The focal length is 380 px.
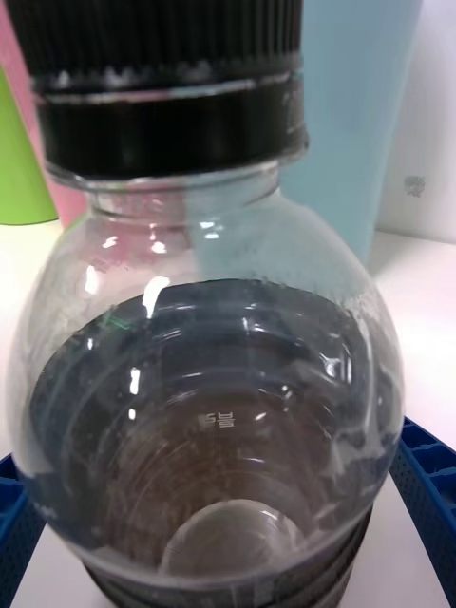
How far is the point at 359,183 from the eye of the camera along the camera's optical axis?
0.235m

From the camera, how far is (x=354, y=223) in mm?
253

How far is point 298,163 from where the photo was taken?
0.707ft

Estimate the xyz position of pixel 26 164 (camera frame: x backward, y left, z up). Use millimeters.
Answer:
(-410, 219, 158)

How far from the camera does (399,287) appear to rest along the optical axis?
29.8cm

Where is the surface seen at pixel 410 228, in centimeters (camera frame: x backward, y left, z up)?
(-36.2, -18.2, 7.7)

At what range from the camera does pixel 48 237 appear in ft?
1.378

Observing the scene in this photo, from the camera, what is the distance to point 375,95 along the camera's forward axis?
0.674ft

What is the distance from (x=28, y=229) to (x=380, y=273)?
0.394 metres

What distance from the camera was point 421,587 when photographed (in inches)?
5.55

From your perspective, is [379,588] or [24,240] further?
[24,240]

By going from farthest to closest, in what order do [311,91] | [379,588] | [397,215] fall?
[397,215] > [311,91] > [379,588]

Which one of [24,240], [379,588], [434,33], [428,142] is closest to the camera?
[379,588]

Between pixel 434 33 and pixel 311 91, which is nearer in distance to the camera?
pixel 311 91

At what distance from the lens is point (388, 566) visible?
0.147 metres

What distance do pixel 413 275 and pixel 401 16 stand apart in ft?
0.608

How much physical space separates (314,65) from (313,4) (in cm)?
2.4

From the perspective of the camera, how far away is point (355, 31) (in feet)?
0.593

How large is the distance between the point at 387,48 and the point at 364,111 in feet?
0.099

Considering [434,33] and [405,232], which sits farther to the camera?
[405,232]

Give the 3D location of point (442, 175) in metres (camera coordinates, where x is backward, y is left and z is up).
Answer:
(-0.324, -0.191, 0.116)

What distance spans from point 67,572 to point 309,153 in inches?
9.28

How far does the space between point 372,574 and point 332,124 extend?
0.215 meters
